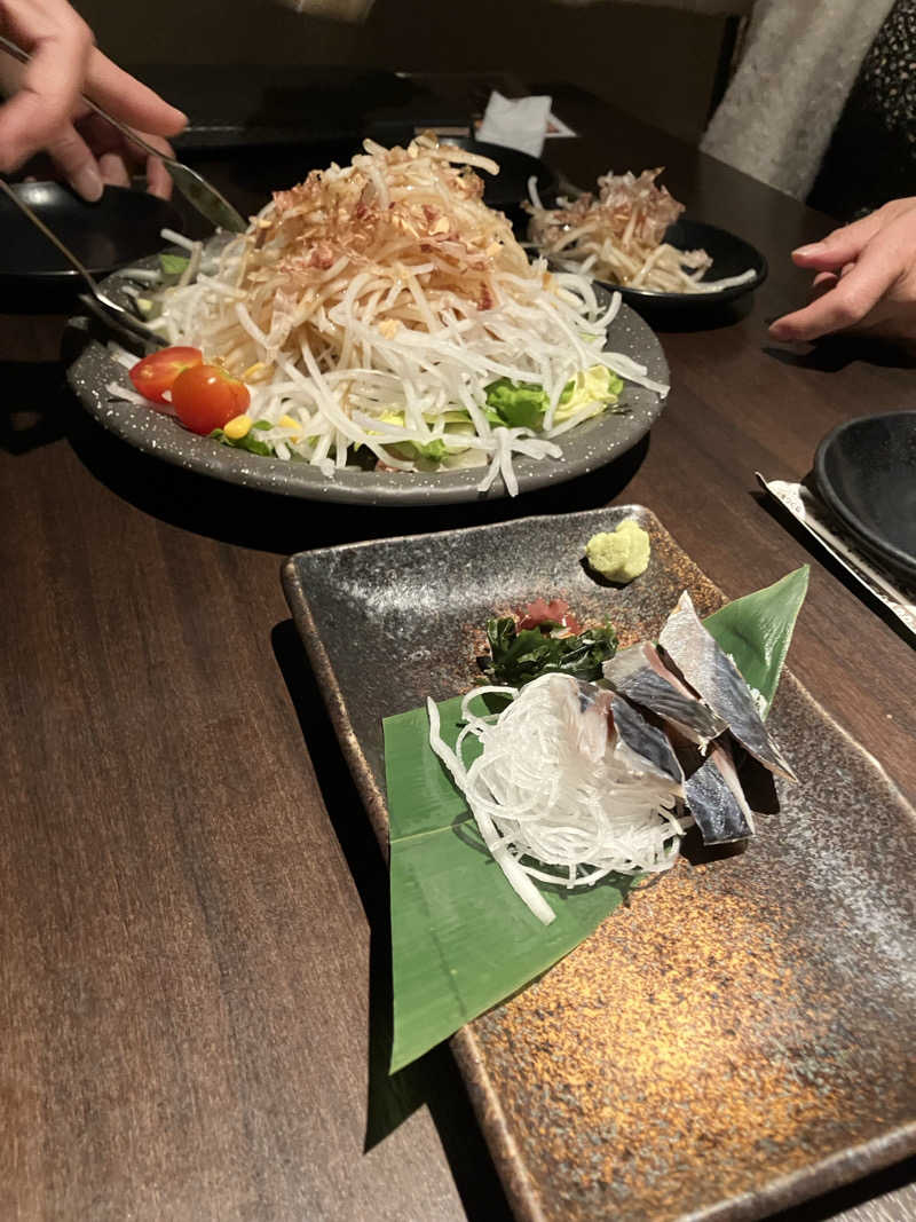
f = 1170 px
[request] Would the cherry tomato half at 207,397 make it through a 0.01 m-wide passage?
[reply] No
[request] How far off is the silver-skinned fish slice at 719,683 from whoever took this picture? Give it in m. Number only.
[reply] 0.36
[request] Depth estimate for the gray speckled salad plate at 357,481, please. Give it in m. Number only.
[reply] 0.43
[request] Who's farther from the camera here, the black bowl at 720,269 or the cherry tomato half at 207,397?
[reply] black bowl
